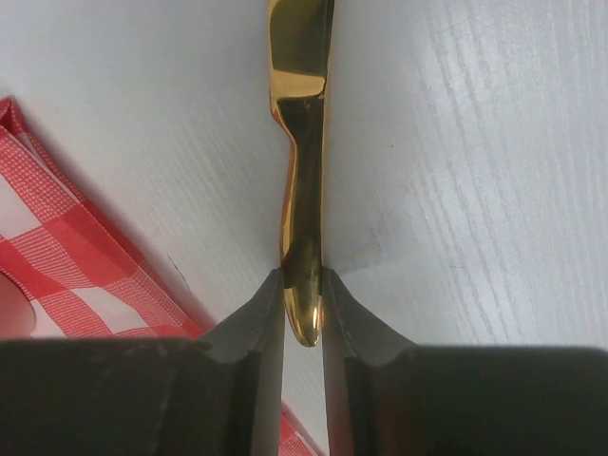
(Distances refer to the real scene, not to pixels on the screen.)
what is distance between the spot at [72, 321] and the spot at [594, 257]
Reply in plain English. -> Roughly 22.8 centimetres in a straight line.
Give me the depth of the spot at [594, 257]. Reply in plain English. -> It's roughly 12.8 centimetres from the lens.
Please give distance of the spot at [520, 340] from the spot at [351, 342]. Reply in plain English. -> roughly 11.4 centimetres
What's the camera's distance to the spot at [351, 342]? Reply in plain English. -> About 7.5 centimetres.
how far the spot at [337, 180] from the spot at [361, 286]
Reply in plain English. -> About 4.7 centimetres.
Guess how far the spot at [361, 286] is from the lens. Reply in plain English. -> I'd estimate 14.9 centimetres.
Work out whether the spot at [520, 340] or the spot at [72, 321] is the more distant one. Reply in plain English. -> The spot at [72, 321] is more distant.
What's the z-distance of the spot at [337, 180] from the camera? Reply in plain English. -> It's about 12.6 centimetres away.
